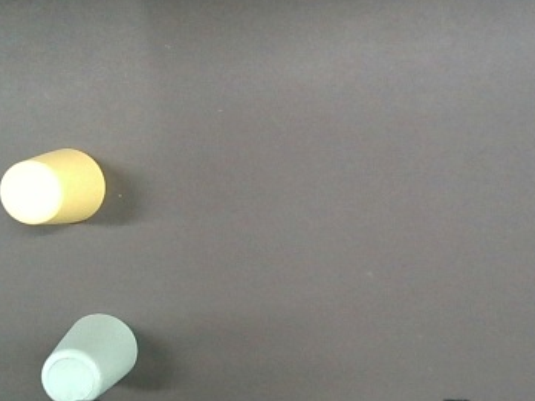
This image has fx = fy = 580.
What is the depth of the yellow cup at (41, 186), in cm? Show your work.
Physical span ≈ 10.0 cm
Edge pixels: (0, 186), (104, 186)
Apparent span = 104 − 0 = 104 px
Depth = focal length × physical span ÷ apparent span = 580 × 10.0 ÷ 104 = 55.8 cm
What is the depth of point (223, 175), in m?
0.59
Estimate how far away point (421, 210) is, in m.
0.59
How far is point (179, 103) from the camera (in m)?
0.58
